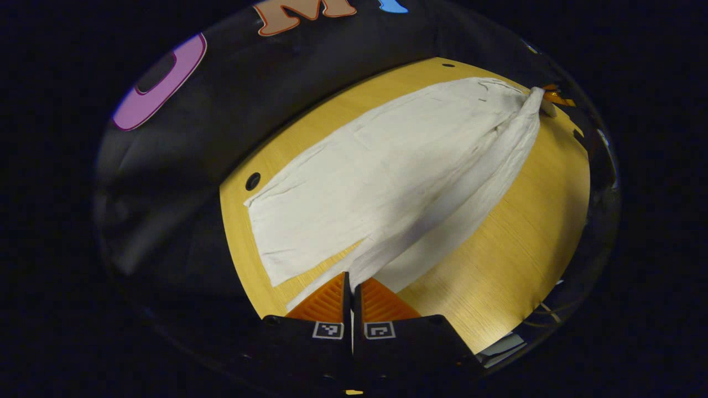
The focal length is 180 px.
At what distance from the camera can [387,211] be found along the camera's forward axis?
20.9cm

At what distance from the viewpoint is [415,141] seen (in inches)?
8.87

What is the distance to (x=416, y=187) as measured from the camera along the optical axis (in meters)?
0.204

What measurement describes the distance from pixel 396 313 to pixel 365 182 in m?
0.185

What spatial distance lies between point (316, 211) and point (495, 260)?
256mm

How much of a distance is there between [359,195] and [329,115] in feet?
0.724

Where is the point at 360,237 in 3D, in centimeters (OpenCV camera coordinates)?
(0.9, 4.7, 21.1)

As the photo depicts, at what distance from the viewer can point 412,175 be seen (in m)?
0.211

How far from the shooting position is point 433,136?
0.709 ft

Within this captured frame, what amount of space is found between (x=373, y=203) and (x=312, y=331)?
0.180 metres

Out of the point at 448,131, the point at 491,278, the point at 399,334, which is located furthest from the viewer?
the point at 448,131

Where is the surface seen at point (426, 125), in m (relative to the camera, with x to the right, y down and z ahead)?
(0.110, -0.132, 0.227)

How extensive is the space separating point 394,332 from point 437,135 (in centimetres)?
25.6

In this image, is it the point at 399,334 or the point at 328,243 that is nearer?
the point at 399,334

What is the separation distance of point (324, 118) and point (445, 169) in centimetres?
26.3

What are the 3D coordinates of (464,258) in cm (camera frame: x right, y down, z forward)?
(13.4, 7.7, 17.4)

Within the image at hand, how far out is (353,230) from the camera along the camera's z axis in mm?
217

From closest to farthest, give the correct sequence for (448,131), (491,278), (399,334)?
(399,334) < (491,278) < (448,131)

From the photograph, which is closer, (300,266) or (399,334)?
(399,334)

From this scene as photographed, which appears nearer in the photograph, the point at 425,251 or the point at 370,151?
the point at 425,251

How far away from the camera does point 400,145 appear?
0.232 meters

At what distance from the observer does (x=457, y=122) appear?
208 millimetres

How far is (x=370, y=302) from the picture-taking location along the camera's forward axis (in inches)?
3.64
